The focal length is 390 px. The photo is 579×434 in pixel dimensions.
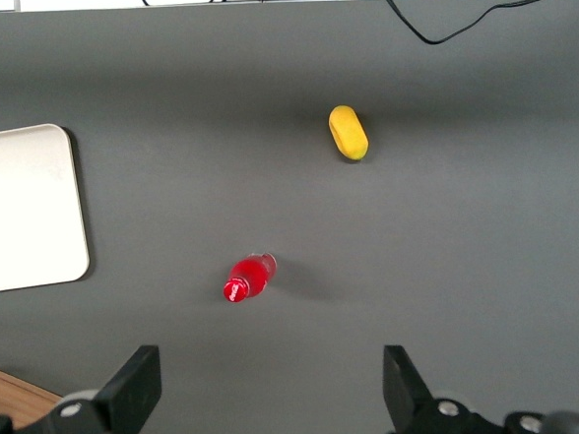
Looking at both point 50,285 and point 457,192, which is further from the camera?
point 50,285

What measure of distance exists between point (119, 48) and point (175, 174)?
0.228m

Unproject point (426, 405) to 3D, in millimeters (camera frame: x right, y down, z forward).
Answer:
(37, 50, 104)

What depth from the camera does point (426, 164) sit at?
61.7 centimetres

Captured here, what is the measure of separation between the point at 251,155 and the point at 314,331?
309mm

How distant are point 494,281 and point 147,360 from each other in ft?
2.022

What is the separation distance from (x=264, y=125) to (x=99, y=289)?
39.7 cm

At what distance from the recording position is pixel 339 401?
65.1cm

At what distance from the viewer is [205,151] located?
0.648 metres

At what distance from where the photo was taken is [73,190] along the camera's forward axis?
0.667 metres

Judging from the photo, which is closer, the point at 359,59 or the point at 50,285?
the point at 359,59

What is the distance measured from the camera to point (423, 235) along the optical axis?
0.622 metres

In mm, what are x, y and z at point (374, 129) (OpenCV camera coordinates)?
(136, -140, 623)

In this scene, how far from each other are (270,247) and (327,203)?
11.8cm

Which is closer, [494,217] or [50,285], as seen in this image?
[494,217]

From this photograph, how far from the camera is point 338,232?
63.4 cm

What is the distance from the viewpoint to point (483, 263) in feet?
2.025

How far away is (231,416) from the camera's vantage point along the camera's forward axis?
26.47 inches

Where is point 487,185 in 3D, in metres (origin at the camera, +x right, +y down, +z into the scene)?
(0.310, -0.049, 0.611)

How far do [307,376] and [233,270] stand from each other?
254mm

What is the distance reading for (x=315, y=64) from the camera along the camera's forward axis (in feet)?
2.067
